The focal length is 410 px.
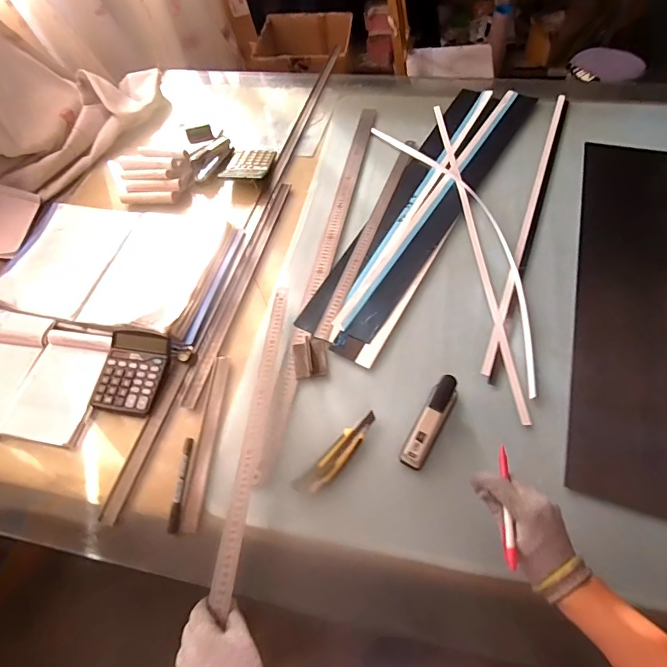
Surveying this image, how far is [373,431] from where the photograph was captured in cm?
65.6

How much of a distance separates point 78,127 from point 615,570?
4.690 feet

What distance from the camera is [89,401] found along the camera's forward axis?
70.2cm

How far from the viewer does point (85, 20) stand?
1222 mm

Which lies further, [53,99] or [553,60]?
[553,60]

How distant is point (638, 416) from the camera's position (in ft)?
2.28

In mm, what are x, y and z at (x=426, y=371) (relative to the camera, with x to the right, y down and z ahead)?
(159, 65, 708)

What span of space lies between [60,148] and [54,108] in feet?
0.36

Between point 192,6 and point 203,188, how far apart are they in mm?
1291

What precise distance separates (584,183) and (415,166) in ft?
1.21

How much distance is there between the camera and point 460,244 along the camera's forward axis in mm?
856

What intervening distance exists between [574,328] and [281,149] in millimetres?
794

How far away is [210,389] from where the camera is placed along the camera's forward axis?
72.0 cm

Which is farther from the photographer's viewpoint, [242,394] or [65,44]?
[65,44]

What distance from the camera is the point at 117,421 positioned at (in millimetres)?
685

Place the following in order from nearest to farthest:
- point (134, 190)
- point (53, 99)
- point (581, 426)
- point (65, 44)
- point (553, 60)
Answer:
point (581, 426)
point (134, 190)
point (53, 99)
point (65, 44)
point (553, 60)

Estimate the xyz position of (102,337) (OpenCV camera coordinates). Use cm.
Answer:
(-43.1, 0.8, 77.2)

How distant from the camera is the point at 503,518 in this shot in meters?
0.46

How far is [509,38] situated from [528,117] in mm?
1437

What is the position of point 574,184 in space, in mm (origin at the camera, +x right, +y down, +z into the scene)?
(525, -324, 897)

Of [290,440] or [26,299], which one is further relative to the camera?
[26,299]

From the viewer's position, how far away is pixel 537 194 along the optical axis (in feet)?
2.93

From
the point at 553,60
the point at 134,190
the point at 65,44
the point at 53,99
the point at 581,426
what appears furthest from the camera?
the point at 553,60
